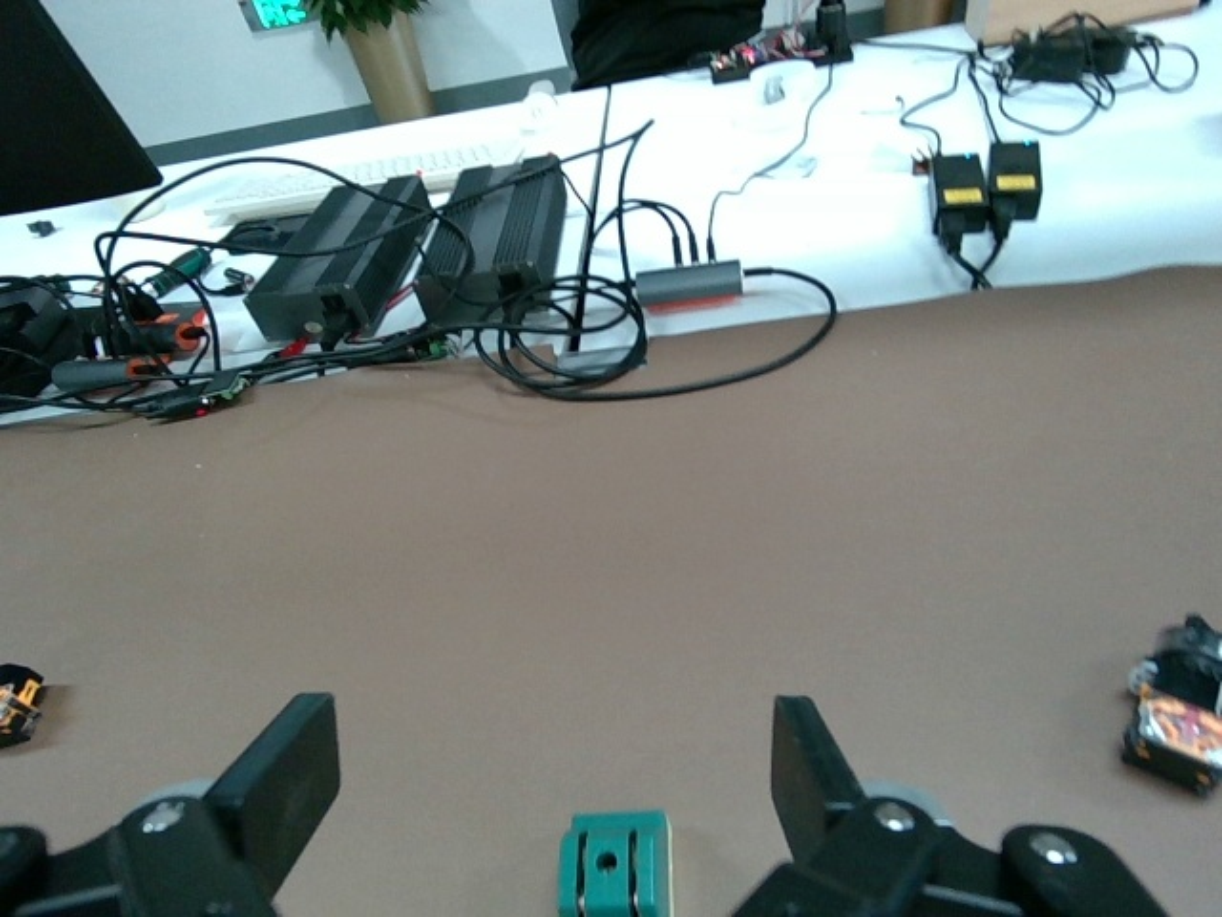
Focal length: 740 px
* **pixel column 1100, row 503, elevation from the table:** 0 cm.
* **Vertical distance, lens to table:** 37 cm.
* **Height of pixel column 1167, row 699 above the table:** 3 cm.
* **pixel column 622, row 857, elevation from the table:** 5 cm.
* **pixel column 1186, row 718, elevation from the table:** 3 cm.
